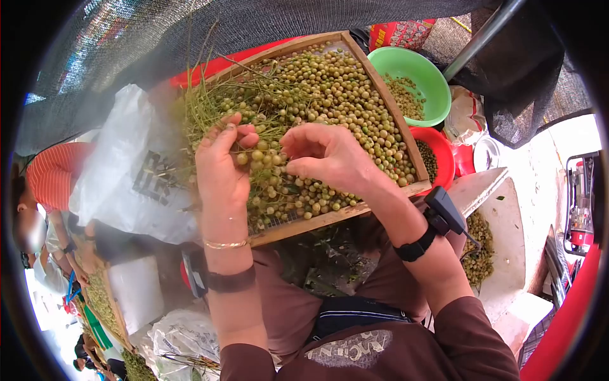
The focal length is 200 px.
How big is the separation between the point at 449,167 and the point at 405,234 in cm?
55.7

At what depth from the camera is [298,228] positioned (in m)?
0.395

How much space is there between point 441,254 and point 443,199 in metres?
0.074

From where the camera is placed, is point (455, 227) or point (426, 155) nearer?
point (455, 227)

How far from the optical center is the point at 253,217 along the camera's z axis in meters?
0.403

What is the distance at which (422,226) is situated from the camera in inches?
8.44

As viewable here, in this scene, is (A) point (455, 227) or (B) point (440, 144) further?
(B) point (440, 144)

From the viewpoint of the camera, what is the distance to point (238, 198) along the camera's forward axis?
20.7 centimetres

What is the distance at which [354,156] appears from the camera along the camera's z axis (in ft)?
0.657

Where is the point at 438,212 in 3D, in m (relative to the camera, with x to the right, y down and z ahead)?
(0.163, 0.016, 0.209)

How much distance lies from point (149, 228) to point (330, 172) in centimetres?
50.9

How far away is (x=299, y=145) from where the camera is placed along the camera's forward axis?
9.35 inches

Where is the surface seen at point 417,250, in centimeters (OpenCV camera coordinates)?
(13.8, 6.4, 21.8)

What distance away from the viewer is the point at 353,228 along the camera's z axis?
0.680 metres

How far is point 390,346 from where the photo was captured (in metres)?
0.176

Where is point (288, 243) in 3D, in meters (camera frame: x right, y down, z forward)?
(-0.076, 0.151, 0.668)

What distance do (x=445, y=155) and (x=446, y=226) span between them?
1.788ft

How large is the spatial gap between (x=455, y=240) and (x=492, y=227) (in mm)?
512

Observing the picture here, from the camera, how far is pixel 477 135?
503mm

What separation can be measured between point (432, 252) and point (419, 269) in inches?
1.16
